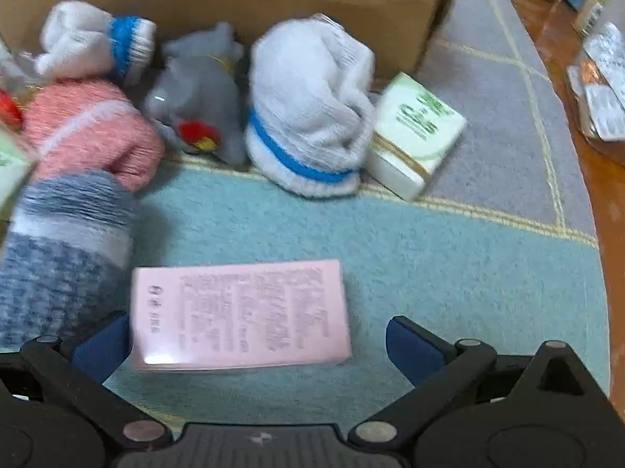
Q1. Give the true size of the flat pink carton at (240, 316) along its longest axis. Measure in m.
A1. 0.068 m

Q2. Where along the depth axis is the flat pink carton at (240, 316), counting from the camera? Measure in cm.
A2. 11.8 cm

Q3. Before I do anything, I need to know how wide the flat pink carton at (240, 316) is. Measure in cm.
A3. 3.3 cm

